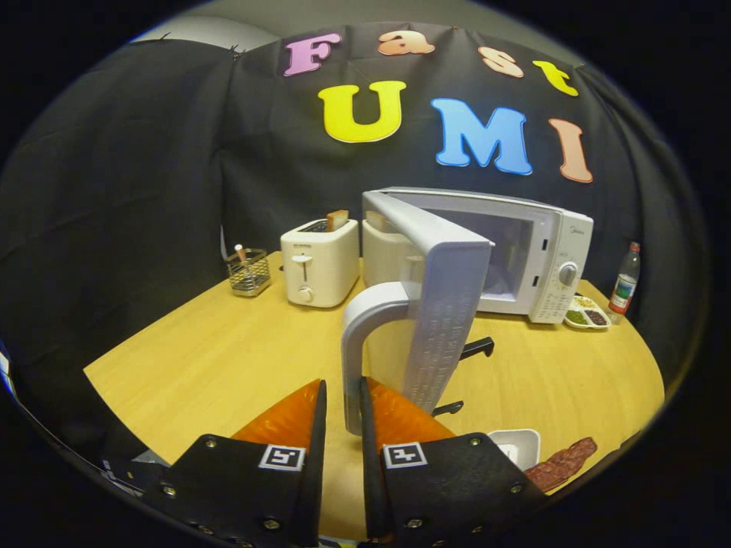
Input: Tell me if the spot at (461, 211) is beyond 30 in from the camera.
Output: no
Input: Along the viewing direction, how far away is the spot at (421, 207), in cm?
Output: It's 36 cm away.
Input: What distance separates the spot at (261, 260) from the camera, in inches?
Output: That's 23 in.
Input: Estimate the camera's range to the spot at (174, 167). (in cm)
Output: 59 cm from the camera.
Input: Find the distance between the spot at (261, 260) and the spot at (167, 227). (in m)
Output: The distance is about 0.43 m.
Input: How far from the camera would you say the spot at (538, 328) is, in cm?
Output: Looks like 37 cm.
